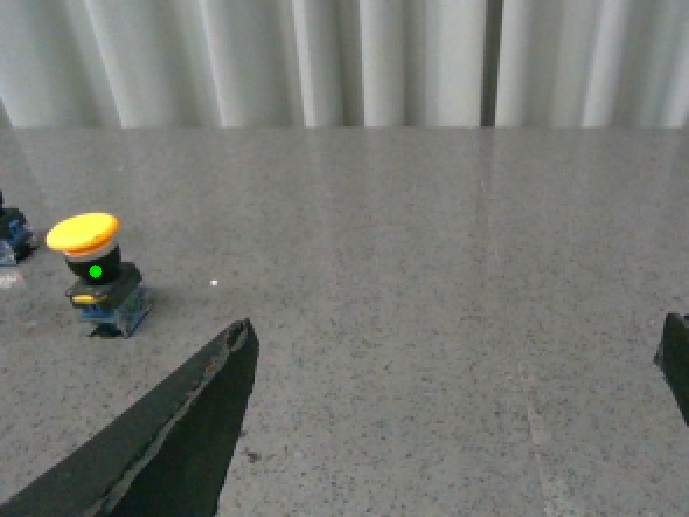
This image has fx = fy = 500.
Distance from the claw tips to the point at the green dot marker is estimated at 11.4 in.
